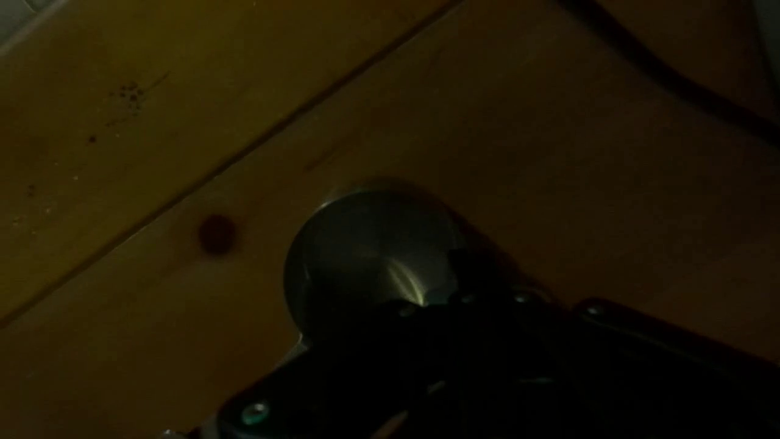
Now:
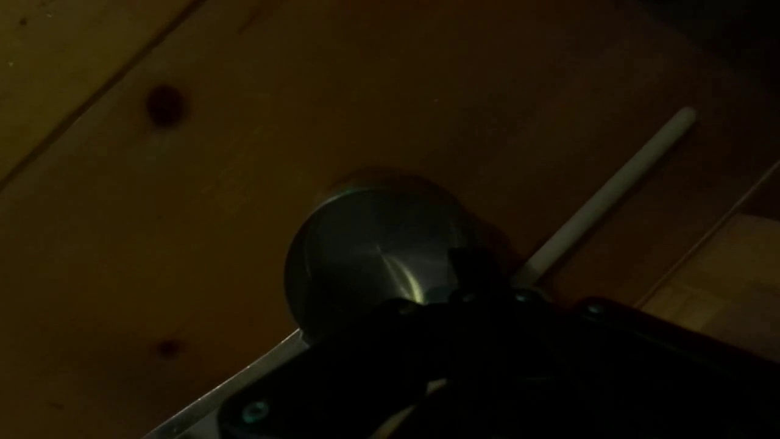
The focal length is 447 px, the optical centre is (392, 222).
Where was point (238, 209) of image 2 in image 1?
[274, 346]
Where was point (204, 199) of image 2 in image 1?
[241, 331]
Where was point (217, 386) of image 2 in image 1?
out of view
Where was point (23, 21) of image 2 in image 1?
[93, 137]
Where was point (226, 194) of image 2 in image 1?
[265, 330]
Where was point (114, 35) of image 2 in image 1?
[177, 160]
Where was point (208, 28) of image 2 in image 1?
[273, 162]
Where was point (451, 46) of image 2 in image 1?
[552, 208]
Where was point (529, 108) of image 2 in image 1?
[638, 290]
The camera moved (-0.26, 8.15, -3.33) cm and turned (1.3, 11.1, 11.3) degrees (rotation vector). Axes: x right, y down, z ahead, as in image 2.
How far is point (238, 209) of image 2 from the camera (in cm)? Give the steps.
Match in image 1: (274, 346)
Lens distortion: small
With the camera's turn undone = (274, 346) rotated by (-1.3, -11.1, -11.3) degrees = (205, 397)
Parallax in y = 397 - 209 = 188 px
Pixels from centre = 397 - 222 = 175 px
Depth = (focal length * move down - pixels from centre * move ahead) / parallax = (447 * 8.15 - 175 * (-3.33)) / 188 = (3643.05 - (-582.75)) / 188 = 4225.8 / 188 = 22.5 cm
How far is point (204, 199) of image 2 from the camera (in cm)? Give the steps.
Match in image 1: (241, 331)
Lens distortion: small
With the camera's turn undone = (241, 331) rotated by (-1.3, -11.1, -11.3) degrees = (164, 391)
Parallax in y = 391 - 199 = 192 px
Pixels from centre = 391 - 222 = 169 px
Depth = (focal length * move down - pixels from centre * move ahead) / parallax = (447 * 8.15 - 169 * (-3.33)) / 192 = (3643.05 - (-562.77)) / 192 = 4205.82 / 192 = 21.9 cm
